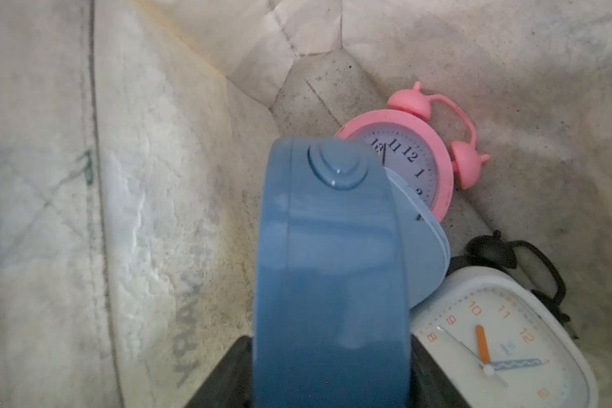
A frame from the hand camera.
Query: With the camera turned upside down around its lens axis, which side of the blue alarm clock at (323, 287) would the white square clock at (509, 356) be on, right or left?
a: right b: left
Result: b
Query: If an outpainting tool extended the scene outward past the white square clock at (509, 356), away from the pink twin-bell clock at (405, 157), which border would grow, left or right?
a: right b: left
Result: a
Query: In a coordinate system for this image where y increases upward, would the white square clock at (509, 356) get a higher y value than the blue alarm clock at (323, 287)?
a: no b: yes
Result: a
